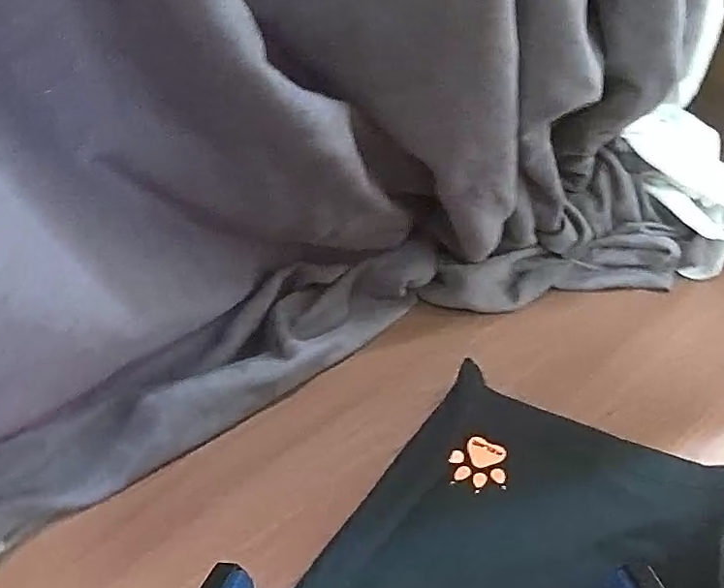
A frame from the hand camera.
please estimate depth for the grey curtain near column 145, row 146
33.3 centimetres
Which is nearest the camera out of the surface at column 467, row 271 and the surface at column 691, row 538?
the surface at column 691, row 538
Depth estimate for the surface at column 472, row 379, please.
42.7 centimetres
Find the depth of the surface at column 598, row 469.
35.1 centimetres
Seen from the camera, which is farther off, the surface at column 39, row 54 or the surface at column 151, row 417?
the surface at column 151, row 417
Say how far the grey curtain near column 145, row 146 is from the surface at column 300, row 234.
13.7 centimetres
Next, the distance between the surface at column 151, row 417 and the surface at column 598, row 469.
30.4 centimetres
Give me the depth of the surface at column 300, row 234.
42.9 centimetres
